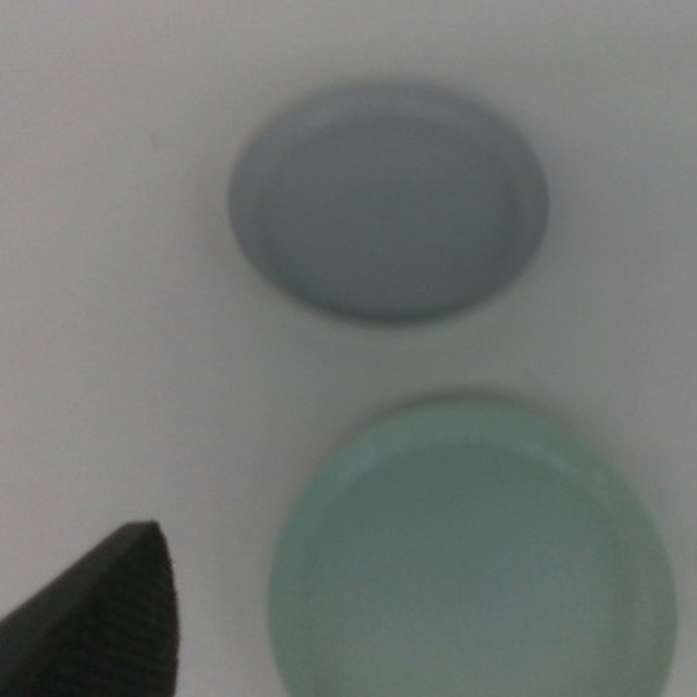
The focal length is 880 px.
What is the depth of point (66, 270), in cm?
49.6
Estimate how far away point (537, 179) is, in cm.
53.9
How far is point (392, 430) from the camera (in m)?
0.46
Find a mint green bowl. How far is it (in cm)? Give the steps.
Position in the image: (473, 581)
Edges: (277, 549), (663, 549)
Span in the image = 663 − 277 = 386 px
Physical span ≈ 18.7 cm
Distance from the camera = focal length × physical span / span in the image = 880 × 18.7 / 386 = 42.6 cm
